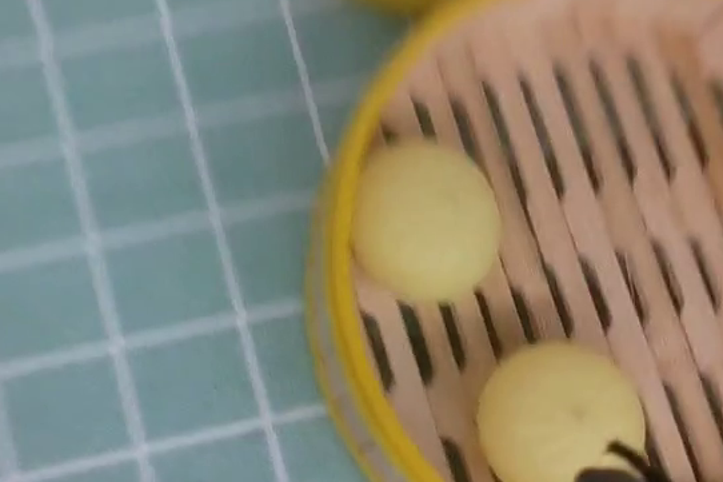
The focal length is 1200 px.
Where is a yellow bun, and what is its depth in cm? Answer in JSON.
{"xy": [560, 403], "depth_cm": 39.6}
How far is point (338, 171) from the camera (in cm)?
40.5
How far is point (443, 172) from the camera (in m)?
0.41
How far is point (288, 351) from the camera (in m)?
0.46
